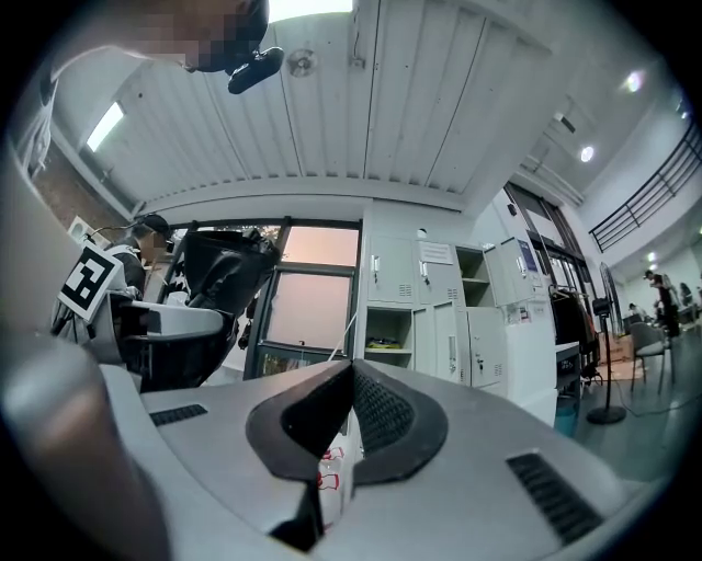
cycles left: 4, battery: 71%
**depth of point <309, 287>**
About 1.66 m.

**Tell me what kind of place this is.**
It is a bright indoor space with a high white ceiling, large windows and storage lockers.

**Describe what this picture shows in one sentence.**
A fisheye view over a gripper's dark jaws shows an indoor room with pale lockers, large windows, a chair with black material on it, and people in the background.

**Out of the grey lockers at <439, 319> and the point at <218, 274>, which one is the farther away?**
The grey lockers.

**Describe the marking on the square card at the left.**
It has a black-and-white blocky pattern, like a fiducial marker.

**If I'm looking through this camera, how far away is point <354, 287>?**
About 1.64 m.

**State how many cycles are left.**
There are 4 cycles left.

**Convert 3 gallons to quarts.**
12 quarts

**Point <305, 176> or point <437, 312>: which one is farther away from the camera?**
Point <305, 176>.

